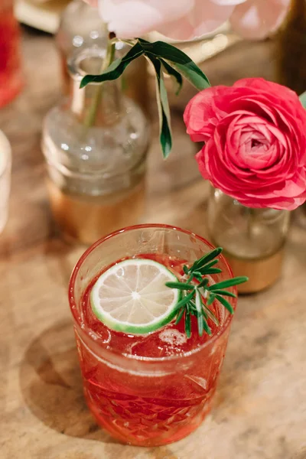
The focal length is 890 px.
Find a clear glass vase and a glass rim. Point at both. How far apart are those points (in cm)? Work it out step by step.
Clear glass vase: pixel (94, 155), depth: about 55.2 cm
Glass rim: pixel (134, 356), depth: about 43.6 cm
Difference across the image: about 11.1 cm
Depth difference = 55.2 - 43.6 = 11.6 cm
Distance = sqrt(difference across the image^2 + depth difference^2) = sqrt(11.1^2 + 11.6^2) = 16.1 cm
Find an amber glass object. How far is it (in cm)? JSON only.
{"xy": [249, 239], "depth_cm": 55.4}
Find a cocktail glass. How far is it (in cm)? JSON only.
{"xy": [141, 375], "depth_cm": 44.2}
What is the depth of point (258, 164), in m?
0.448
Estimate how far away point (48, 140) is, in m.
0.563
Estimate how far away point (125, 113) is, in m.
0.568
